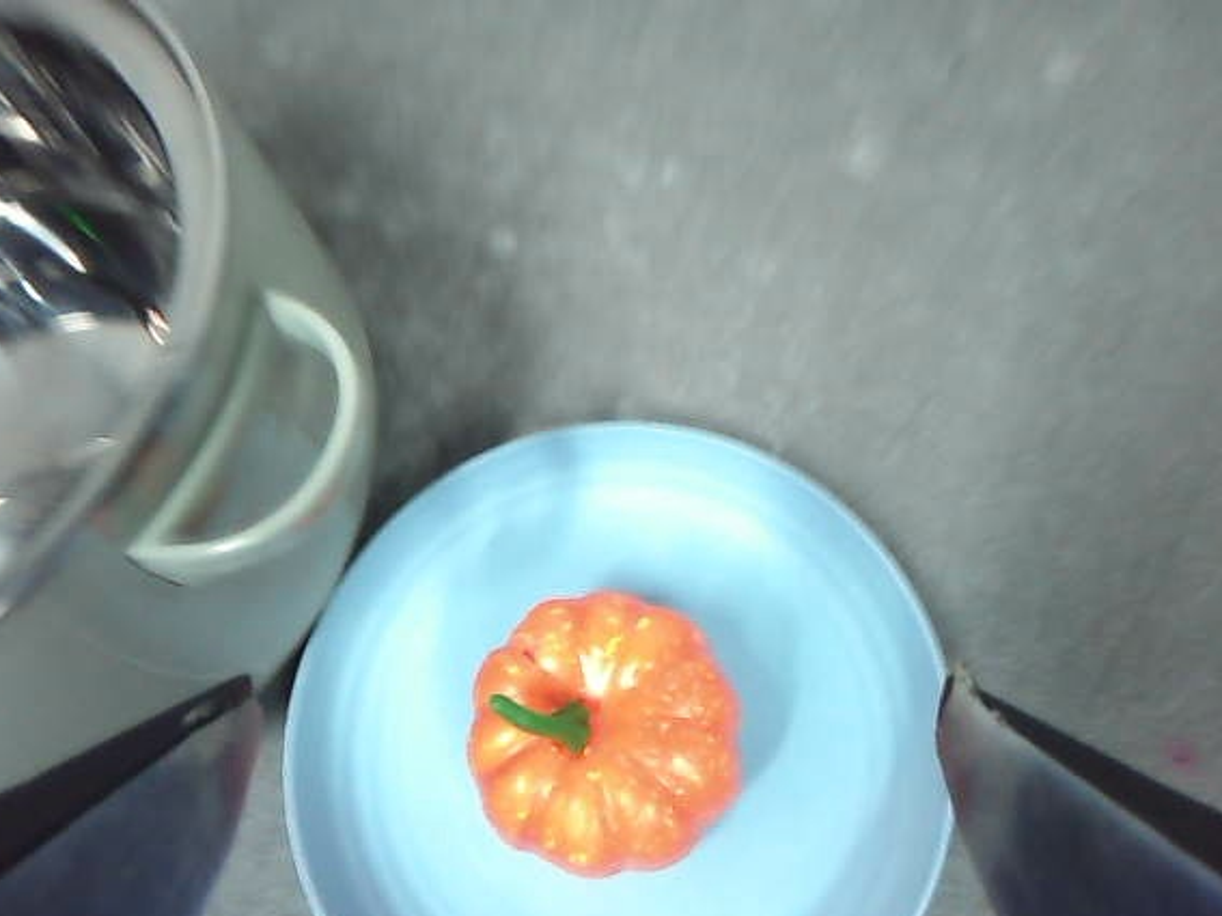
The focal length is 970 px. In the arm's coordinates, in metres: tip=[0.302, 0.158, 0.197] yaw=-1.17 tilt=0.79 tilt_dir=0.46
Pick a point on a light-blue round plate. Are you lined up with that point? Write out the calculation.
Light-blue round plate: pixel (802, 561)
Where the gripper would land if lowered vertically: (627, 819)
Gap right in the picture ≈ 0.059 m
Gap up in the picture ≈ 0.087 m
Picture right, in the arm's axes = (cos(yaw), sin(yaw)) = (cos(-1.17), sin(-1.17)) = (0.390, -0.921)
Picture up, in the arm's axes = (-sin(yaw), cos(yaw)) = (0.921, 0.390)
Move = gap right × picture right + gap up × picture up = 0.059 × (0.390, -0.921) + 0.087 × (0.921, 0.390) = (0.103, -0.020) m
New position = tip + move = (0.302, 0.158) + (0.103, -0.020) = (0.405, 0.138) m
Length of the move = √(0.103² + (-0.020)²) = 0.105 m
Lined up (within 0.02 m)? 0.105 ≥ 0.02, so no
